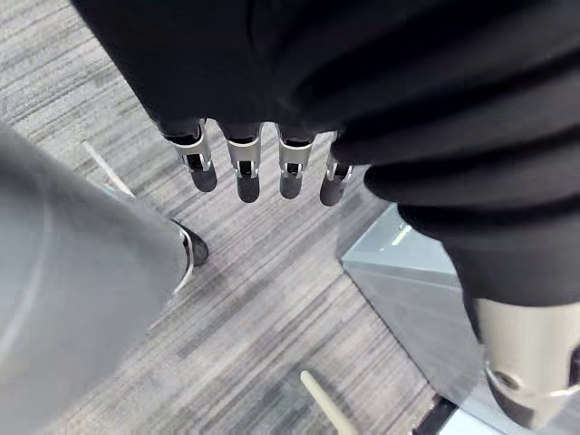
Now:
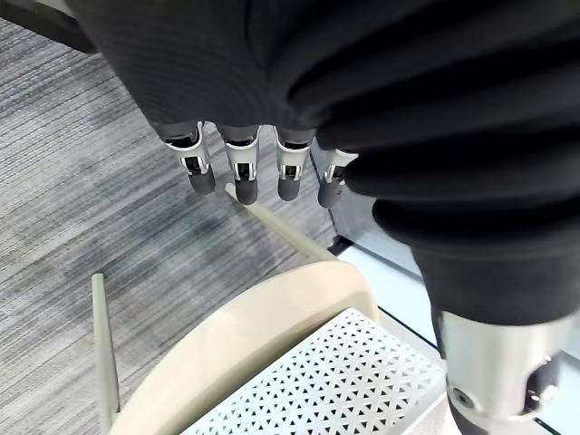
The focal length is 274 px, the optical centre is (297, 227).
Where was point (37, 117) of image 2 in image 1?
[135, 365]
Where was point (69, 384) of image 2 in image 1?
out of view
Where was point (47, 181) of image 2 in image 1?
[142, 420]
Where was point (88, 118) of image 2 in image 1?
[175, 353]
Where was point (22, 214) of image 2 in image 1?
out of view
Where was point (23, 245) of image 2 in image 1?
out of view
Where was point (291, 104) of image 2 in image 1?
on the gripper
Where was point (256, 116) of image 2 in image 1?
on the gripper
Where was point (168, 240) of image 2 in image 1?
out of view
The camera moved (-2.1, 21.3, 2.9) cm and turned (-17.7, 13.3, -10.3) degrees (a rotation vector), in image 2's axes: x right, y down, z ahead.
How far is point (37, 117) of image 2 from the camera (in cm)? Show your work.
Same point in image 1: (135, 365)
Lens distortion: small
Corrected for the turn = (135, 365) rotated by (17.7, -13.3, 10.3) degrees = (37, 248)
Parallax in y = 248 - 117 = 131 px
Pixels from centre = 248 - 227 = 21 px
Depth = (focal length · move down - pixels from centre · move ahead) / parallax = (274 · 21.3 - 21 · 2.9) / 131 = (5836.2 - 60.9) / 131 = 5775.3 / 131 = 44.1 cm
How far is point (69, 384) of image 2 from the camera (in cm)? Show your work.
Same point in image 1: out of view, so can't triangulate
Depth ≈ 64.0 cm
